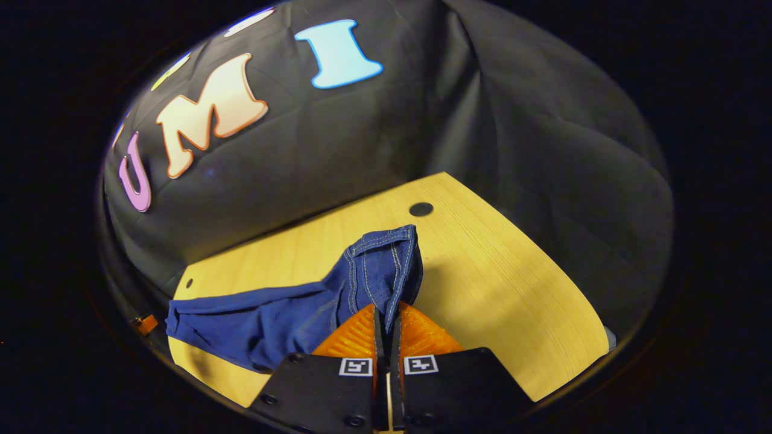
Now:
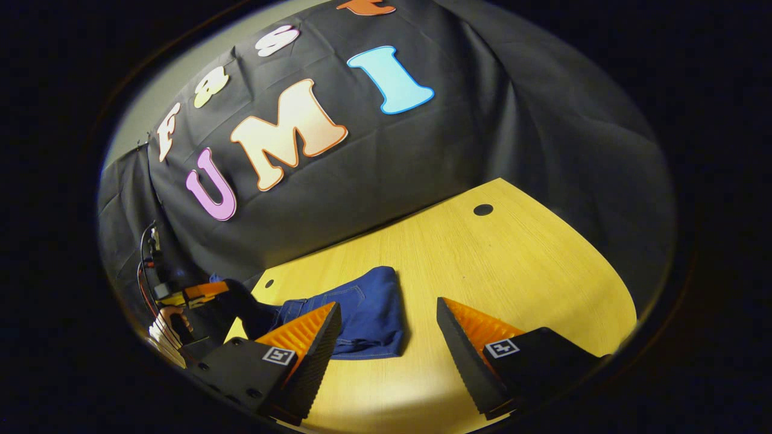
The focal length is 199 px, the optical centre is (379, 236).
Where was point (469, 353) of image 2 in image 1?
on the gripper
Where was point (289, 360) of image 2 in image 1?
on the gripper
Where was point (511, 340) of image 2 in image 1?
on the gripper
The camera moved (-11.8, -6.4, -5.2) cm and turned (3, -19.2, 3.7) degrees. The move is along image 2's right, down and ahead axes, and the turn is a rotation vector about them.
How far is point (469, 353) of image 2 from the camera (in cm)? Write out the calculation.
Match in image 1: it moves with the camera, so can't triangulate
Depth by eye ≈ 7.4 cm
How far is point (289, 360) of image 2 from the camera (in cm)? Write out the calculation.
Match in image 1: it moves with the camera, so can't triangulate
Depth by eye ≈ 6.2 cm
